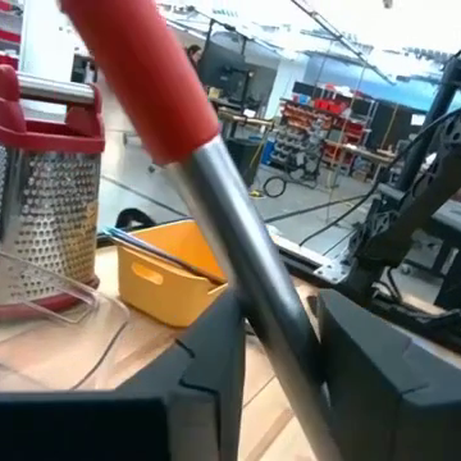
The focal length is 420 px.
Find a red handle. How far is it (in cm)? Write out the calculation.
Position in the image: (142, 71)
Edges: (110, 87), (180, 44)
Size in the image = sqrt((180 - 110)**2 + (87 - 44)**2) = 82 px
True size ~ 1.6 cm
Depth = focal length * true size / size in the image = 420 * 1.6 / 82 = 8.2 cm
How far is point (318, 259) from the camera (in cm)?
84.5
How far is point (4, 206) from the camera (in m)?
0.414
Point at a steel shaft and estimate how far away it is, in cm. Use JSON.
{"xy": [251, 256], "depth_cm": 8.7}
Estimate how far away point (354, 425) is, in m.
0.076
